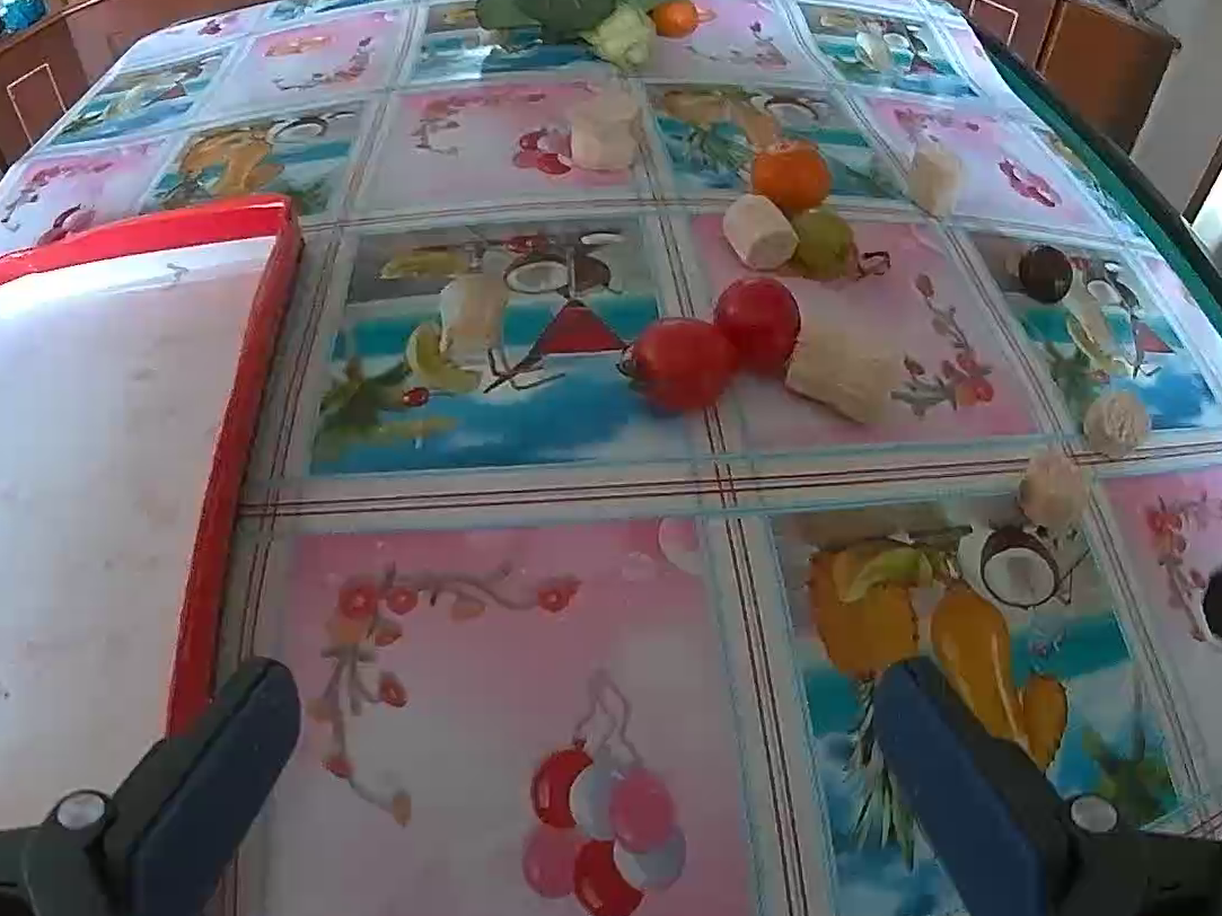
The real width of the red tomato at <761, 318> is roughly 29 mm.
From where the picture was taken, the dark fruit at <1043, 273> is about 259 mm away.
The red tomato at <761, 318> lies at roughly 217 mm from the camera.
Between the small orange at <792, 176> and the red-rimmed white tray, the one that lies farther from the camera is the small orange.
